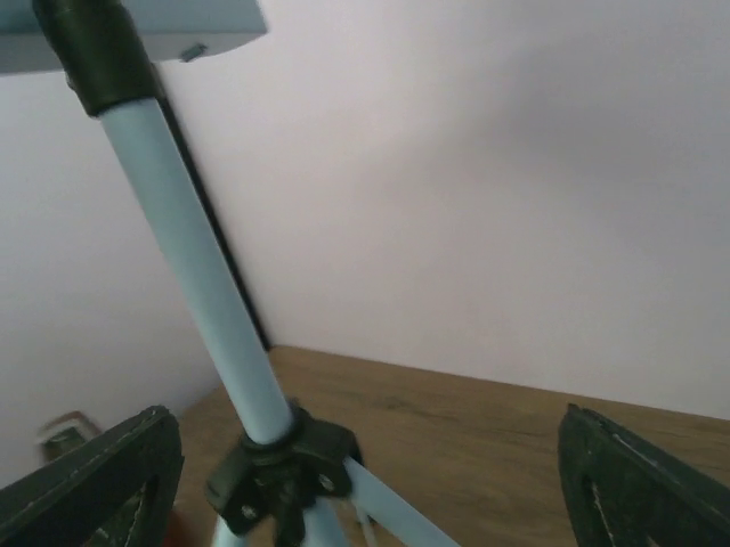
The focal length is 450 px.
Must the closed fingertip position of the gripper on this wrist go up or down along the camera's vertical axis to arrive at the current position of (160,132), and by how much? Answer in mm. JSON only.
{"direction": "up", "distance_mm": 86}

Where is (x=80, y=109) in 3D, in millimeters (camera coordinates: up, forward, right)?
(271, 729, -468)

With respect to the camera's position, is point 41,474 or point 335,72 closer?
point 41,474

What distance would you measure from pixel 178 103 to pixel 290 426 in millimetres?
784

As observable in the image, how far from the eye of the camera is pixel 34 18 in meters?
0.152

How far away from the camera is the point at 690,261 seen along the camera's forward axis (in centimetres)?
40.5

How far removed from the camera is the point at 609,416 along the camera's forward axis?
0.495 metres

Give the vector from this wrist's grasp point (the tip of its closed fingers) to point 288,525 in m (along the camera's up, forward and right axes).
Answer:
(-0.066, 0.081, -0.031)

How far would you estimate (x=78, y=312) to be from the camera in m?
0.731

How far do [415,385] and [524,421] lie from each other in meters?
0.175

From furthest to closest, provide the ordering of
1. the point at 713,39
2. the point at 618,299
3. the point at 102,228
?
the point at 102,228 → the point at 618,299 → the point at 713,39

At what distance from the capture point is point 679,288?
421 millimetres

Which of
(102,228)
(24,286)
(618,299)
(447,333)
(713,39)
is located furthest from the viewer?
(102,228)

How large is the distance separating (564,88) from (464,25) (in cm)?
11.8

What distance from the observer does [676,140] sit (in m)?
0.372

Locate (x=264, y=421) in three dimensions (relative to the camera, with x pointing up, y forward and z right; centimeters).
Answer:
(-6.0, 18.1, -4.0)

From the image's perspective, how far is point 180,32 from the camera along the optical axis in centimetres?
20.8

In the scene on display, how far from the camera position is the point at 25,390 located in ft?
2.234

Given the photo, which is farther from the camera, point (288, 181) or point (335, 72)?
point (288, 181)

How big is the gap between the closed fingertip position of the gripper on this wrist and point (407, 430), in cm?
51.1

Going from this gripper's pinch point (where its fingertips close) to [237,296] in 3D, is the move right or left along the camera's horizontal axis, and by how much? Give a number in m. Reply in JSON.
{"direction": "left", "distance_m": 0.052}

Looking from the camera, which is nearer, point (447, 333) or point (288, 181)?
point (447, 333)

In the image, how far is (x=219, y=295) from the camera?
17.2cm

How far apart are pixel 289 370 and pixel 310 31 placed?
1.821 feet

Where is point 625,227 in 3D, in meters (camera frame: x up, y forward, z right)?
(0.045, 0.426, 0.254)

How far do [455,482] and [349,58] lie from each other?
503 mm

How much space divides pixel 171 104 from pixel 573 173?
71.3 cm
